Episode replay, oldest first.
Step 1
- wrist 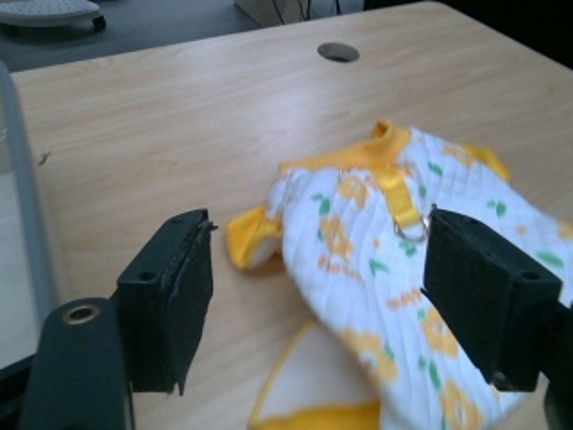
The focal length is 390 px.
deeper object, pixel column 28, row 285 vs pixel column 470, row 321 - Pixel column 28, row 285.
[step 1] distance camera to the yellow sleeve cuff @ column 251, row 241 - 241 mm.
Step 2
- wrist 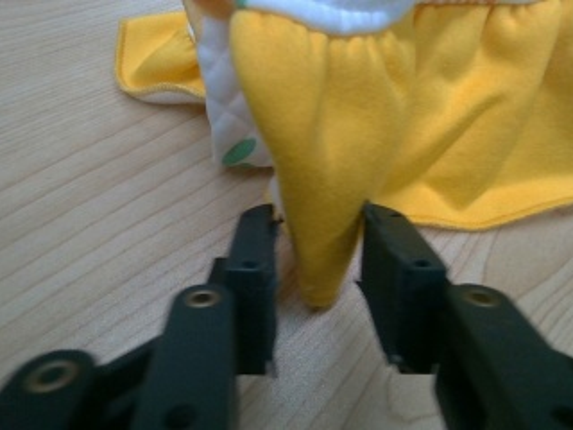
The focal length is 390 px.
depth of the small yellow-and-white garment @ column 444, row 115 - 130 mm.
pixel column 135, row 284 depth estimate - 119 mm.
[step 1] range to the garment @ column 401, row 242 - 250 mm.
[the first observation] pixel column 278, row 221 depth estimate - 238 mm.
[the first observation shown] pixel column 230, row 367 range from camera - 204 mm.
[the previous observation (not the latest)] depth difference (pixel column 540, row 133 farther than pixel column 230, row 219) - 107 mm.
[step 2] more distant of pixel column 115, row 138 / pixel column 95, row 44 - Pixel column 95, row 44.
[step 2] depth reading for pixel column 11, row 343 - 108 mm.
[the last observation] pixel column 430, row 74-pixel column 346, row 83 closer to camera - Pixel column 346, row 83.
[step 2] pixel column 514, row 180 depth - 138 mm.
